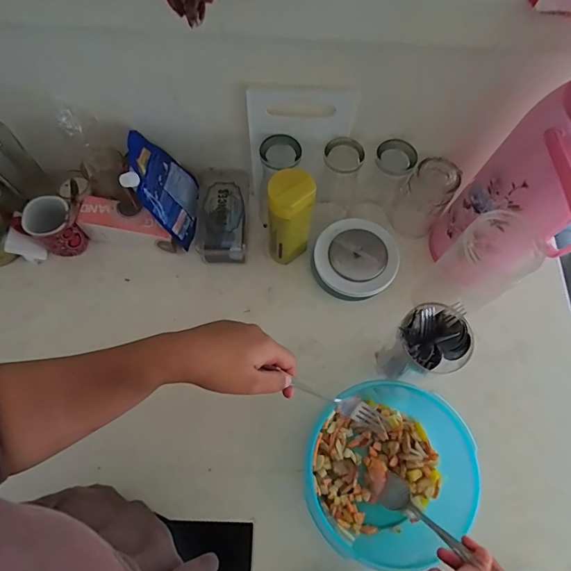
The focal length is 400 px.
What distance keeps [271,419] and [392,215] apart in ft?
1.23

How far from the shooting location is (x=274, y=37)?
425mm

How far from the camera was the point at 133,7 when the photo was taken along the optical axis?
403 millimetres

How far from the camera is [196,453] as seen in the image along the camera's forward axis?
56.7 centimetres

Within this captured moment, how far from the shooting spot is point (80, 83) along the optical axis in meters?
0.48

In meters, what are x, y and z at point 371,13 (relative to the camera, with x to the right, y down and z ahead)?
(0.087, -0.272, 0.404)

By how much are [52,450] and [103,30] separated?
16.80 inches

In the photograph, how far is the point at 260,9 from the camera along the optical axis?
39.4 centimetres

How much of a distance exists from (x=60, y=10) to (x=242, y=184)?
0.31 m

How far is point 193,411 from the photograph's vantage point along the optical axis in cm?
58.0

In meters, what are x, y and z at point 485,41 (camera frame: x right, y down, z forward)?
(0.223, -0.272, 0.450)

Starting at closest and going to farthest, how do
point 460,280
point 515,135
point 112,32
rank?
point 112,32
point 515,135
point 460,280

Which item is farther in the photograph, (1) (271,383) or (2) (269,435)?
(2) (269,435)

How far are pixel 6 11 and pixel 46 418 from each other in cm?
40.0

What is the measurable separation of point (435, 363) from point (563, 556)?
34.7 centimetres

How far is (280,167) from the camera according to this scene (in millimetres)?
552

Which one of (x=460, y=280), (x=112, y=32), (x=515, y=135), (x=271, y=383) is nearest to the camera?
(x=271, y=383)

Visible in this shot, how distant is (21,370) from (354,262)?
453 mm

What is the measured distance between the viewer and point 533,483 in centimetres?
55.4

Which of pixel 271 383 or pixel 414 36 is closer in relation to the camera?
pixel 271 383

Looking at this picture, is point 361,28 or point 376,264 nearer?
point 361,28

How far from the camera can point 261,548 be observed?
1.728 feet

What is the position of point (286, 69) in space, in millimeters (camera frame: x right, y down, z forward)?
(1, -251, 469)
